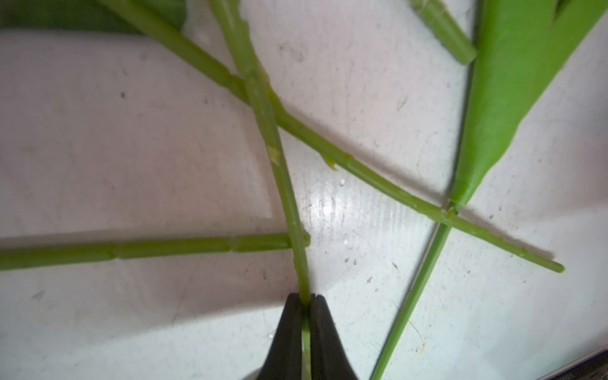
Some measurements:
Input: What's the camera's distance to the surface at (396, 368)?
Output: roughly 6 in
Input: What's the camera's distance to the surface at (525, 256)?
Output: roughly 5 in
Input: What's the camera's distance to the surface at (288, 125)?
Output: roughly 3 in
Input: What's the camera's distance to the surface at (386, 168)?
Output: roughly 3 in
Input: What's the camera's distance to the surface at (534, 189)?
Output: roughly 4 in
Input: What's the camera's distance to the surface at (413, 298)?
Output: roughly 5 in
